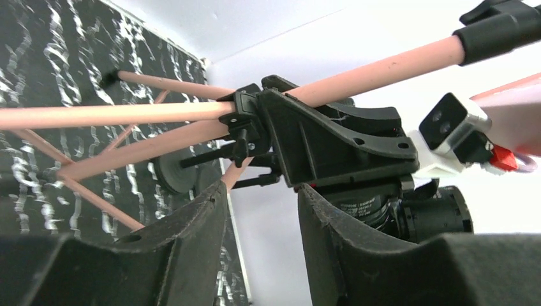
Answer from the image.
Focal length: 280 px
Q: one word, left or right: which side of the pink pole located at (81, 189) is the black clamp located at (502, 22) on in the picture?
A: Right
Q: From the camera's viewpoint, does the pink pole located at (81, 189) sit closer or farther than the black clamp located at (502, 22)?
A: Farther
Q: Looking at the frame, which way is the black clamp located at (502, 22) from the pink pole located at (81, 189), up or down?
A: Up
